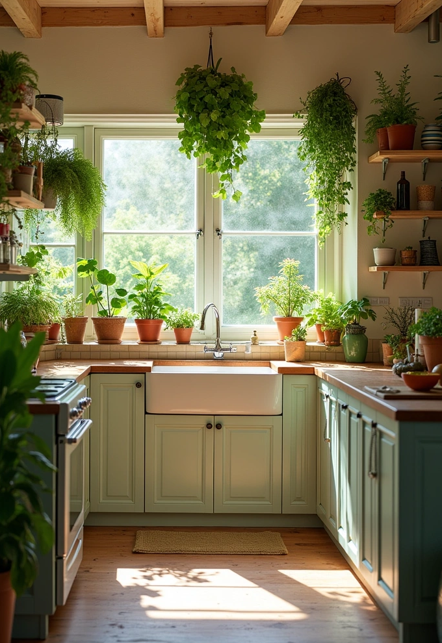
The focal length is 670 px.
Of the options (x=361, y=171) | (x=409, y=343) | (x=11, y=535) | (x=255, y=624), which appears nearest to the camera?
(x=11, y=535)

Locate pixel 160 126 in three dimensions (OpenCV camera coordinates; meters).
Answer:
(-0.40, -1.31, 4.48)

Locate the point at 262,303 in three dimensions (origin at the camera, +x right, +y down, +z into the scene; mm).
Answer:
(277, -118, 4402)

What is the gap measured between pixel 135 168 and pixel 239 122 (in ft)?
2.80

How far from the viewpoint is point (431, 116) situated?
13.8 feet

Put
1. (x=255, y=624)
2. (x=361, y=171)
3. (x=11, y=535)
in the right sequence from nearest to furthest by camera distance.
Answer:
(x=11, y=535) < (x=255, y=624) < (x=361, y=171)

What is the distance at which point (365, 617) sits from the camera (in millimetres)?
2775

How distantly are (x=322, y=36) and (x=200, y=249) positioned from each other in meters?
1.58

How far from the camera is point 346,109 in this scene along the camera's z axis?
411cm

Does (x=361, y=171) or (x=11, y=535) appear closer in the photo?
(x=11, y=535)

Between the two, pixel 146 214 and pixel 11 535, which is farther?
pixel 146 214

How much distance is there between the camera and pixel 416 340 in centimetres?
329

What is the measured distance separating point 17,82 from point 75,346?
186 cm

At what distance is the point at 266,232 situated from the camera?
455 cm

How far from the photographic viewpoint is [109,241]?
4.56m

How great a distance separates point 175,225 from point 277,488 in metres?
1.88

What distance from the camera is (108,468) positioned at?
3.88 meters

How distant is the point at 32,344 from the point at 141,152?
258 cm

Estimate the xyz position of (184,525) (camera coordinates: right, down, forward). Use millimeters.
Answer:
(-217, 1206, 3934)

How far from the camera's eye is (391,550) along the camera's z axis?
97.4 inches

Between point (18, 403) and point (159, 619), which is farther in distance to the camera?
point (159, 619)

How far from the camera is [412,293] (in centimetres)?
426

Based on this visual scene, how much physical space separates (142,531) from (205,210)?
6.95ft
